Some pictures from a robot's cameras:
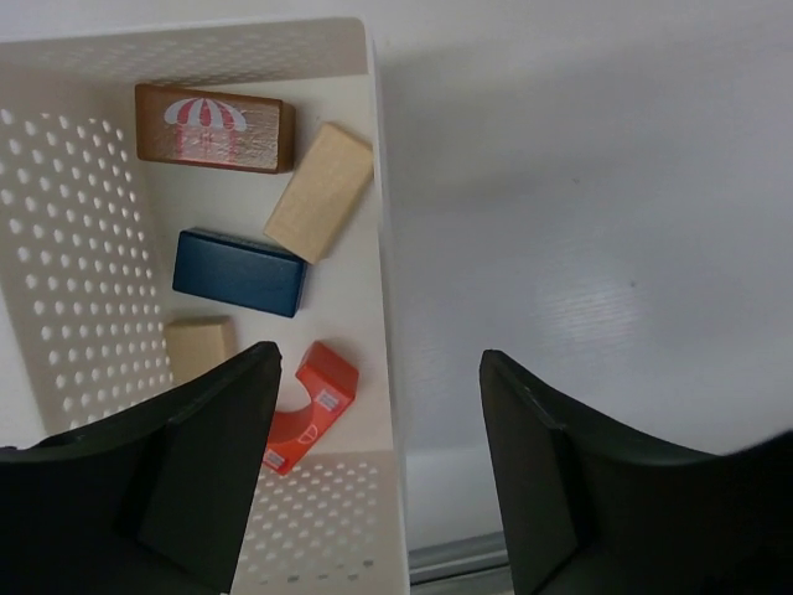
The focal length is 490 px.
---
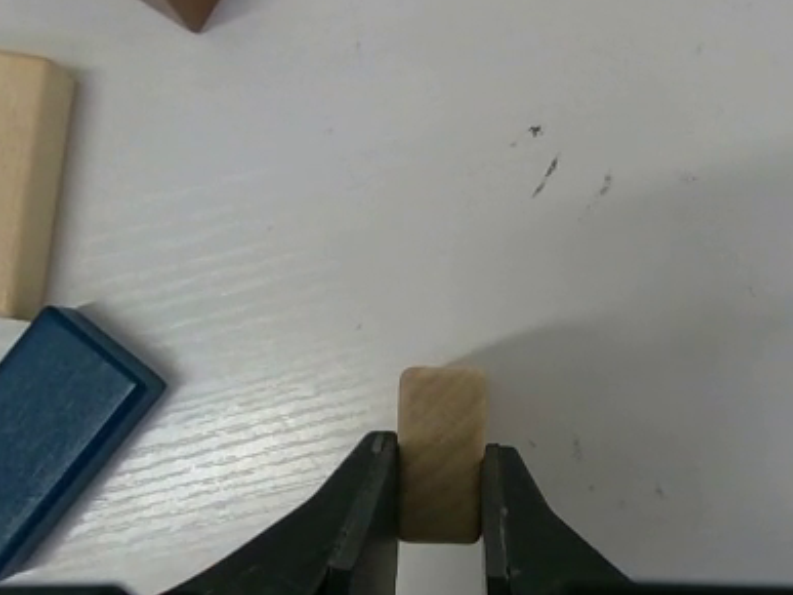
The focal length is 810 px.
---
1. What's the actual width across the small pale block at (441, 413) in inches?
0.6 in
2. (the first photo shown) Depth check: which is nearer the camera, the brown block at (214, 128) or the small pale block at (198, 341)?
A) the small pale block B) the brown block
B) the brown block
